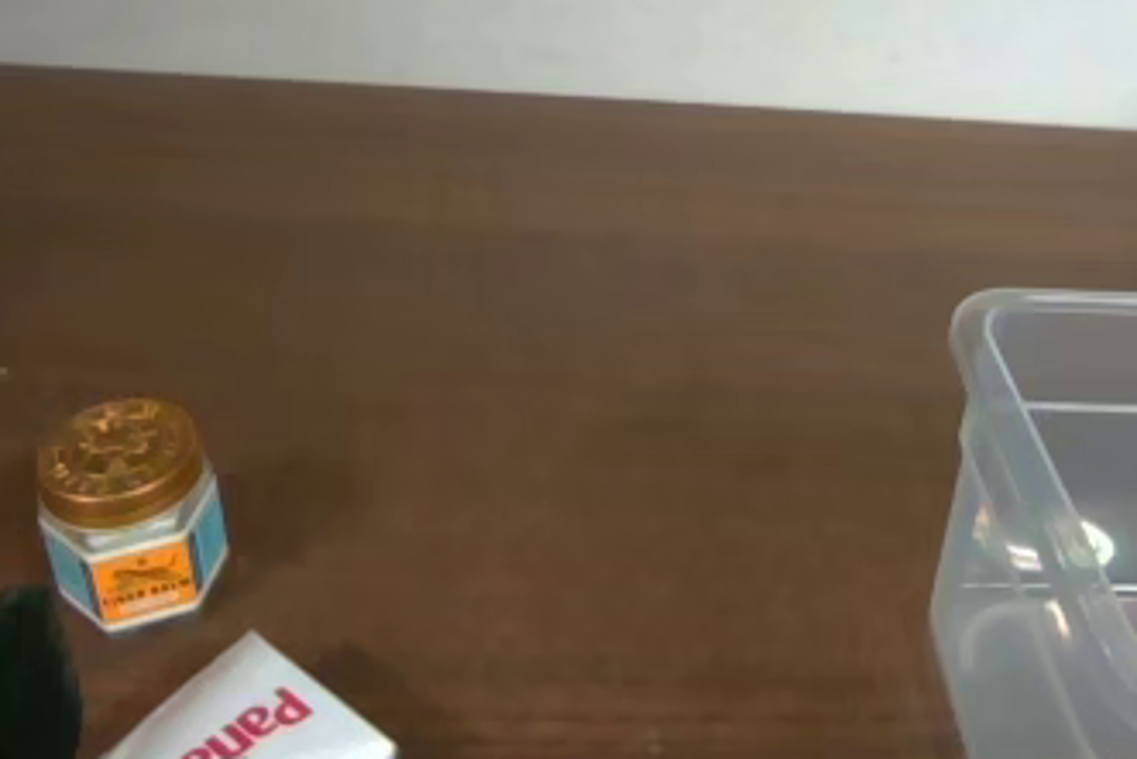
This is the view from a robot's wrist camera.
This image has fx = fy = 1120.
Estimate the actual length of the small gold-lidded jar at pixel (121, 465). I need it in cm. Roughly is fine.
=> About 6 centimeters.
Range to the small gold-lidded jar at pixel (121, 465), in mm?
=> About 276 millimeters.
